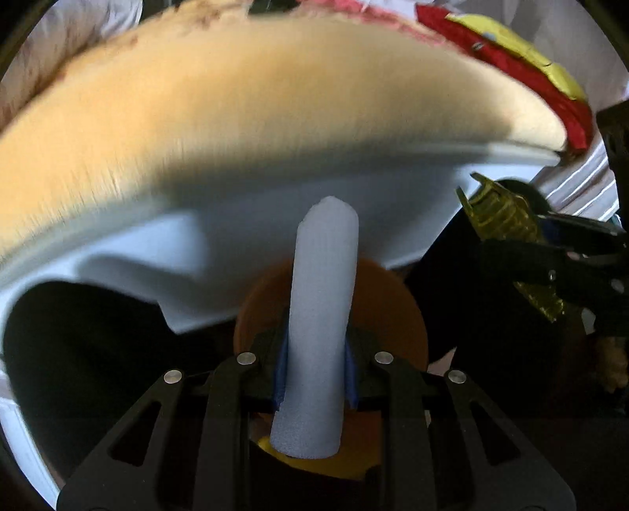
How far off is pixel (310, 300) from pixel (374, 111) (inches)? 3.9 inches or so.
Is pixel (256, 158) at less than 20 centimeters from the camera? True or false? true
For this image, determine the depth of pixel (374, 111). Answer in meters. Roughly 0.107 meters.
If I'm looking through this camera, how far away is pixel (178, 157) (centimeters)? It's 8.5 centimeters away.
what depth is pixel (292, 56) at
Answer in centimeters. The depth is 8.5 centimeters.
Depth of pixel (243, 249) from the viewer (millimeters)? 224 millimeters or so.
